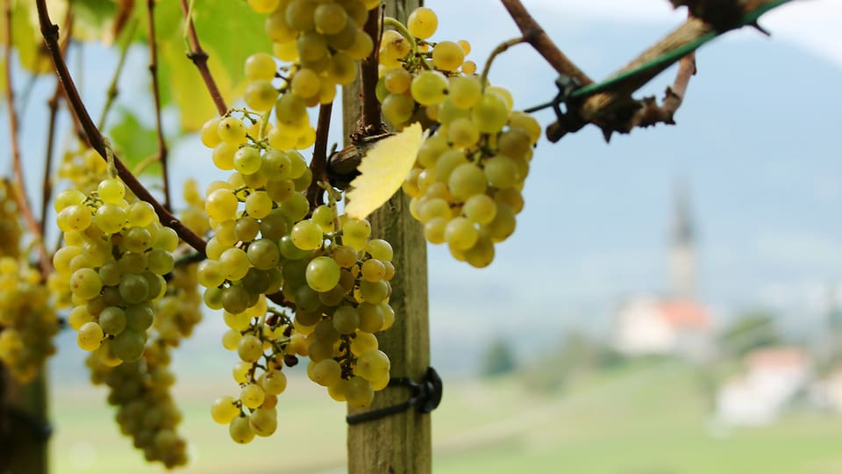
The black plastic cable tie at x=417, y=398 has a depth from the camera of 89.5 cm.
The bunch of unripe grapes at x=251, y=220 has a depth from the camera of 71.6 cm.
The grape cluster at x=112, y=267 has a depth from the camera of 76.3 cm.
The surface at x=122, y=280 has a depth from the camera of 76.4 cm.
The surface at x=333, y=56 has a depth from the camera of 64.7 cm.
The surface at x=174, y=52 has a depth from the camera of 130.5 cm.
